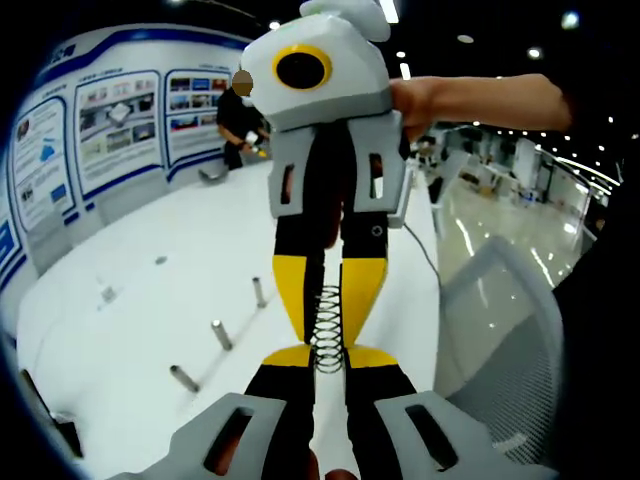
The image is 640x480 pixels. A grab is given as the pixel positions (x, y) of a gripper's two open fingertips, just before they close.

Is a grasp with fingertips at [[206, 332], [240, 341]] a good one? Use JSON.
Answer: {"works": true}

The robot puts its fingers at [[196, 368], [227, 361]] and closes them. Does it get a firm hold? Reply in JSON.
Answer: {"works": false, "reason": "misses"}

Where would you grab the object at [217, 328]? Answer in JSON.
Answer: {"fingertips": [[205, 340], [239, 333]]}

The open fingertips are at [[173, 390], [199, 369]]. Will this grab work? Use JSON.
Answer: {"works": true}

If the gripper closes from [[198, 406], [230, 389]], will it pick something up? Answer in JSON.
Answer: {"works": false, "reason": "misses"}

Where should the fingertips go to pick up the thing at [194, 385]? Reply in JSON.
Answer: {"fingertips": [[175, 382], [197, 378]]}

